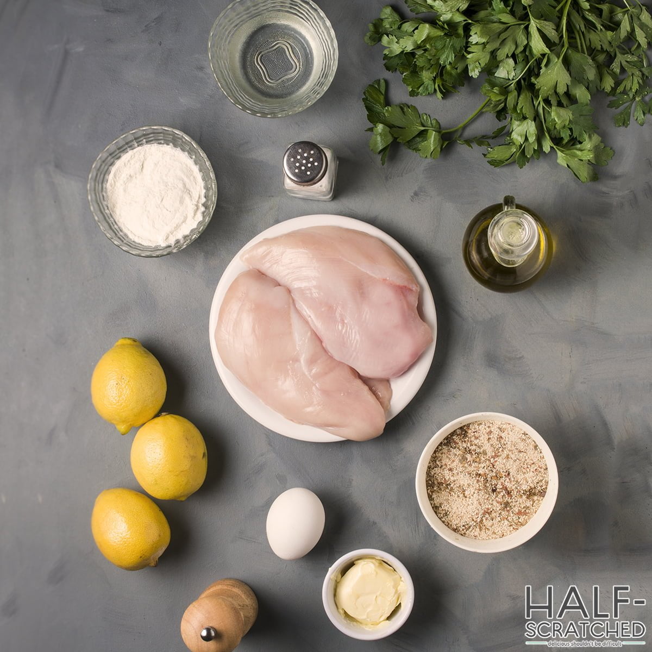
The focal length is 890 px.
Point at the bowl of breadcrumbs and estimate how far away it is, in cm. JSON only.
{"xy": [486, 482], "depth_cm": 66.9}
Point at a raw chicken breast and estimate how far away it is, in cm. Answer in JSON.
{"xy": [349, 295], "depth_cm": 66.1}
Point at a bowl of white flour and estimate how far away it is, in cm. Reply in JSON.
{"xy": [152, 190], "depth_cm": 68.7}
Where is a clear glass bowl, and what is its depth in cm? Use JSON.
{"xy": [133, 143], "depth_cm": 71.0}
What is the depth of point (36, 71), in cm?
72.9
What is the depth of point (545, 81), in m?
0.62
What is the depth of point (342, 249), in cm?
66.3
